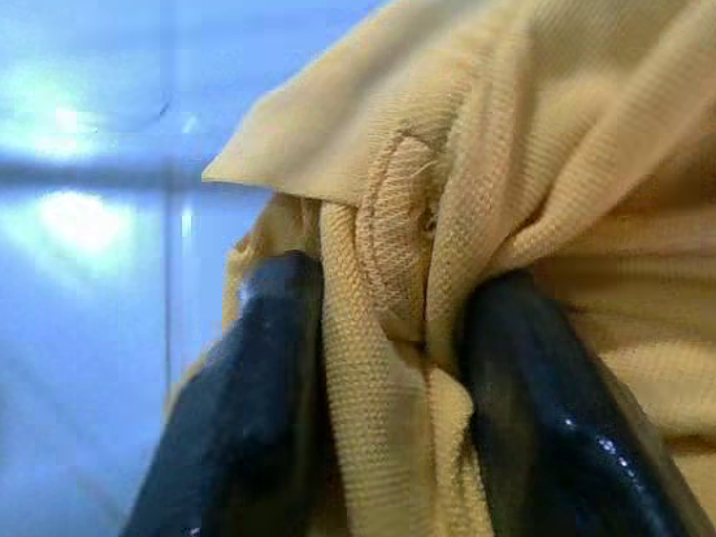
[request] Please give distance of the surface at (302,167) from the surface at (603,386). No need to be exact.
[reply] 58 millimetres
[request] Tell me the distance from the camera to the surface at (302,167). No need to be exact.
[reply] 92 millimetres
[request] depth of the surface at (300,139)
No need to be exact.
[reply] 96 millimetres
[request] Who's farther from the camera here, the surface at (603,386) or the surface at (374,50)?
[reply] The surface at (374,50)
[request] Less than 50 millimetres from the camera: is that where the surface at (599,155) is? Answer yes or no.
[reply] No
[request] So how far away from us is the surface at (393,157) in this picture? No need to be exact.
[reply] 80 millimetres
[request] Where along the depth axis is the surface at (329,402), counting from the camera? No need to be exact.
[reply] 69 millimetres
